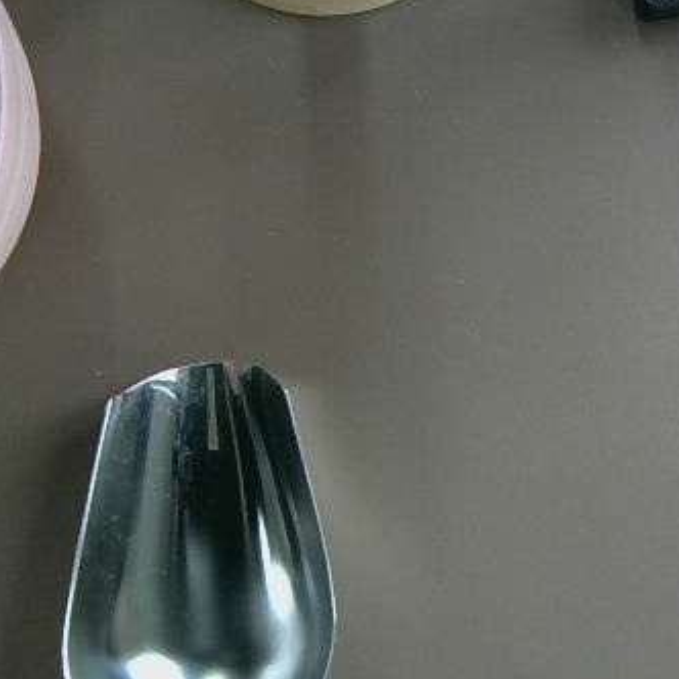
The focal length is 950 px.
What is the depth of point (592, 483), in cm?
38.5
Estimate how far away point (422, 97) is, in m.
0.399
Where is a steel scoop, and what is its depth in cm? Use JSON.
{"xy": [201, 602], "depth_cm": 35.2}
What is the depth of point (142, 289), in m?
0.390
